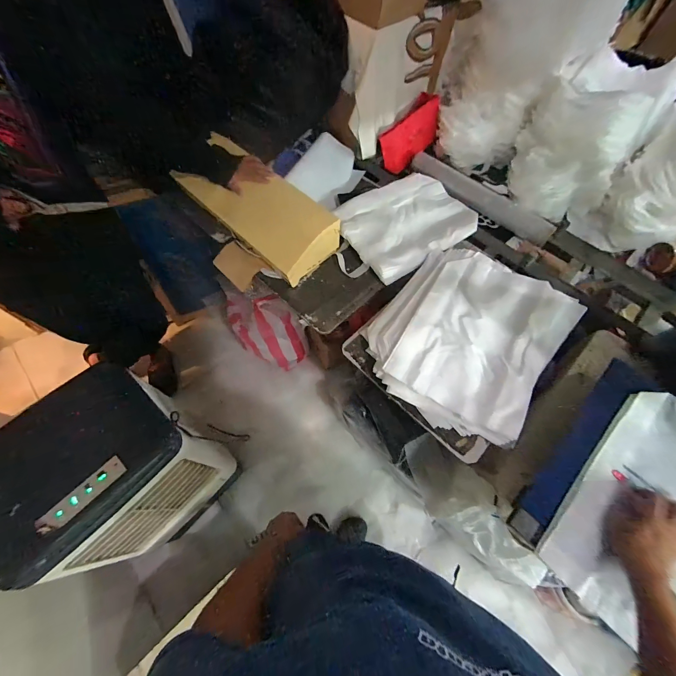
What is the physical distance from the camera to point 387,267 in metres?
0.882

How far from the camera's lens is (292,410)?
1.533 metres

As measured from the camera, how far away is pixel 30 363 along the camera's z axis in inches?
58.25

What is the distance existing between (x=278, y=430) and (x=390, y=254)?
1005mm

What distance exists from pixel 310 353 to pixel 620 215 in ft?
3.997

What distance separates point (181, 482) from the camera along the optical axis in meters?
0.885

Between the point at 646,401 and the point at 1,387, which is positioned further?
the point at 1,387

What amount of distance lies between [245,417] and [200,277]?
0.674 m

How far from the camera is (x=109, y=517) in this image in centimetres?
69.2

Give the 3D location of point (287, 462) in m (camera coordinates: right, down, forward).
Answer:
(-0.240, 0.589, 1.490)

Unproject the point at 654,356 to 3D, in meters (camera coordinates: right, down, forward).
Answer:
(0.954, 0.057, 0.948)

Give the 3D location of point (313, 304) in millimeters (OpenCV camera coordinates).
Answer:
(-68, -91, 855)

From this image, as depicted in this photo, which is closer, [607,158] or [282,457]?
[607,158]

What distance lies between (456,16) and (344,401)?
130.8 centimetres

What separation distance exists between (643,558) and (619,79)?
1.520 m

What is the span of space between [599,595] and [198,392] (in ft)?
4.834

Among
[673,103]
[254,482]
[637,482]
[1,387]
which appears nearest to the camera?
[637,482]

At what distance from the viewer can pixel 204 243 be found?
1320mm

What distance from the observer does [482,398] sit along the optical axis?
26.16 inches

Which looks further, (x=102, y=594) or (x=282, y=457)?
(x=282, y=457)

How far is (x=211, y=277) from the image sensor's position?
141.7 centimetres

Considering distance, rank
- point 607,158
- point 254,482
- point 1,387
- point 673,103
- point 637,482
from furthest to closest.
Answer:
1. point 1,387
2. point 254,482
3. point 673,103
4. point 607,158
5. point 637,482

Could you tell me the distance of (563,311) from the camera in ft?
2.479
